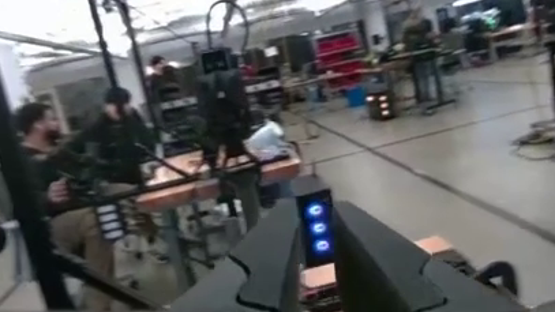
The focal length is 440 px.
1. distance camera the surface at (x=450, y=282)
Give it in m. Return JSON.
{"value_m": 0.07}
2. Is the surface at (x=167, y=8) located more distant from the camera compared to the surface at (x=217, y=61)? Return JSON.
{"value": true}
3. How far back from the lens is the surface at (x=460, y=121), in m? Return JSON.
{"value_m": 5.44}
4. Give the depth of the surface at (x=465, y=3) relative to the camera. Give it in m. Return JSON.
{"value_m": 5.65}
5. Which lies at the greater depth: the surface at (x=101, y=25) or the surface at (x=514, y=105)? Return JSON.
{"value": "surface at (x=514, y=105)"}
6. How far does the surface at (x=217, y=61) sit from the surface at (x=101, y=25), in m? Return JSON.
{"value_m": 1.97}
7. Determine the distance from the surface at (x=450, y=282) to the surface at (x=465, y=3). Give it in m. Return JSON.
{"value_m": 6.40}
